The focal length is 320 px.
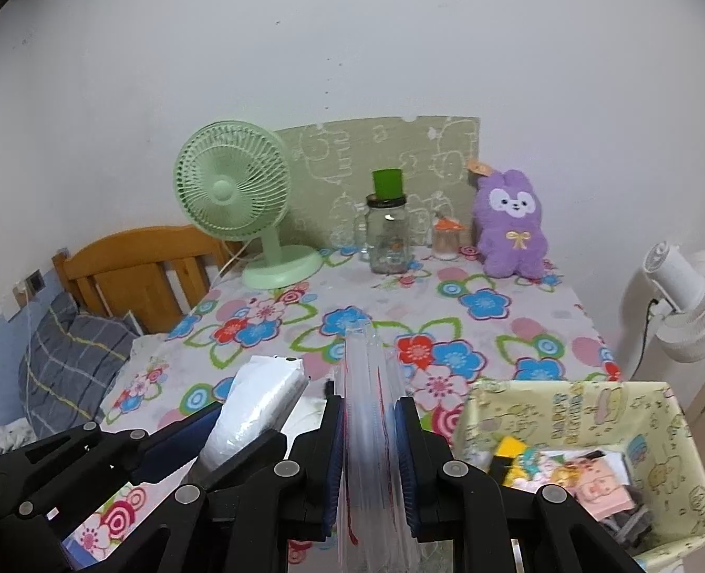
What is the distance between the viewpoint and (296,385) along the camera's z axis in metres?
0.14

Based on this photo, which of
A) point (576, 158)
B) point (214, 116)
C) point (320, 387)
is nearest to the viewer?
point (320, 387)

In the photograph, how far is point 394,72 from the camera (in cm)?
53.5

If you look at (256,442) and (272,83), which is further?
(272,83)

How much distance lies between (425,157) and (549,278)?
339mm

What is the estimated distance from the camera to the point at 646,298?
616 mm

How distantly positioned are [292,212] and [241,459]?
676 mm

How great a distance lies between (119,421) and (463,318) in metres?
0.52

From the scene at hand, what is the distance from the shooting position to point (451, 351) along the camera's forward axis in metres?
0.40

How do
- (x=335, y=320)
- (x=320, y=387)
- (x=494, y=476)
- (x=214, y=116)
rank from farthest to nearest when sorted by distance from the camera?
(x=214, y=116), (x=335, y=320), (x=320, y=387), (x=494, y=476)

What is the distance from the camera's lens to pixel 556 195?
579 mm

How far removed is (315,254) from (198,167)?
30.2 cm

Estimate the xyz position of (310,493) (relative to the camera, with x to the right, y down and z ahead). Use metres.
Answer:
(-0.011, 0.051, 0.068)

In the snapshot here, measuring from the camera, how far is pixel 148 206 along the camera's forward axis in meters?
0.77

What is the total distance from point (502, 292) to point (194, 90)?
79.6 centimetres

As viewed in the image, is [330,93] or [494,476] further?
[330,93]

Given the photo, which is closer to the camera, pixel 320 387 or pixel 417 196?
pixel 320 387

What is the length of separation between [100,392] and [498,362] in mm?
974

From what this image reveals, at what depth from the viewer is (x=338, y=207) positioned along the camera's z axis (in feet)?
2.30

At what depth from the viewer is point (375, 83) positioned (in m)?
0.55

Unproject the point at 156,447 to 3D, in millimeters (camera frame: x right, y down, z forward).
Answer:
(-78, 59, 97)

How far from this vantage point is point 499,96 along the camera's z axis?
0.51 meters

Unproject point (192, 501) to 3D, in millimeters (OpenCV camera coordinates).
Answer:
(-40, 50, 59)
